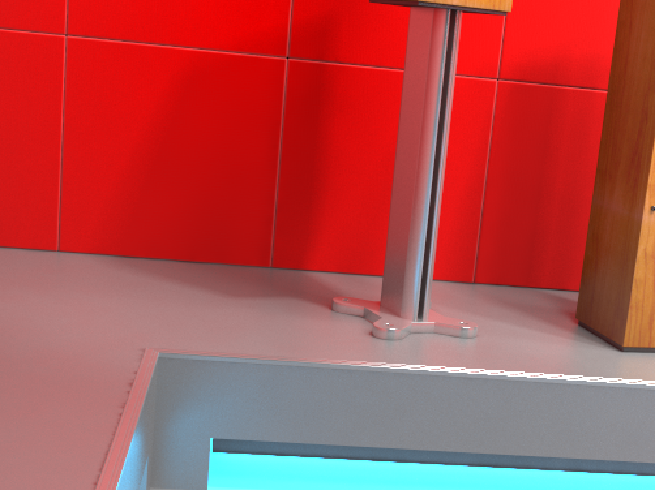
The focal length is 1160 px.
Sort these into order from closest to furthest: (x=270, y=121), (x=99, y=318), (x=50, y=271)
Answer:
(x=99, y=318), (x=50, y=271), (x=270, y=121)

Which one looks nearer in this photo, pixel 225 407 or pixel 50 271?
pixel 225 407

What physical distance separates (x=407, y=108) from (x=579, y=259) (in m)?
0.77

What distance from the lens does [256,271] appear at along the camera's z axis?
2.76 m

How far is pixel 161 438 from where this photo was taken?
205cm

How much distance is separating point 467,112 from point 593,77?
0.31 meters

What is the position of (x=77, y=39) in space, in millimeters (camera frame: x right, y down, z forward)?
(-562, -463, 2690)

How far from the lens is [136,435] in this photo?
168 cm

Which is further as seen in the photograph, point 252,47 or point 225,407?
point 252,47

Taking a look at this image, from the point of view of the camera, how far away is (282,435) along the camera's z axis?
6.77 ft

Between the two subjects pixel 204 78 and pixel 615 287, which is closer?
pixel 615 287

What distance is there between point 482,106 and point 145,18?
0.80 metres

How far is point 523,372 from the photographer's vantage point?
210 cm

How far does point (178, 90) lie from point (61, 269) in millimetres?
491

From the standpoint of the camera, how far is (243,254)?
2.80 metres

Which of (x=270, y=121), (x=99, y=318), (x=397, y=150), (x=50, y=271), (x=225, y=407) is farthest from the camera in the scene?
(x=270, y=121)

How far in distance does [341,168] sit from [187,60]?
17.0 inches

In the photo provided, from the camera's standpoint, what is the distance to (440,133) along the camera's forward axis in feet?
7.46

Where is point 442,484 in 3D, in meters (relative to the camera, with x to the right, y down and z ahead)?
(0.22, 0.46, 2.19)

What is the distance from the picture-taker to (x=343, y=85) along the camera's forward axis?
2740 millimetres

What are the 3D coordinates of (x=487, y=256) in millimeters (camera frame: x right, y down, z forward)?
(394, 27, 2836)

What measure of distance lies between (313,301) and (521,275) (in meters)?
0.62

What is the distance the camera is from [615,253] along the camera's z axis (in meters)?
2.36
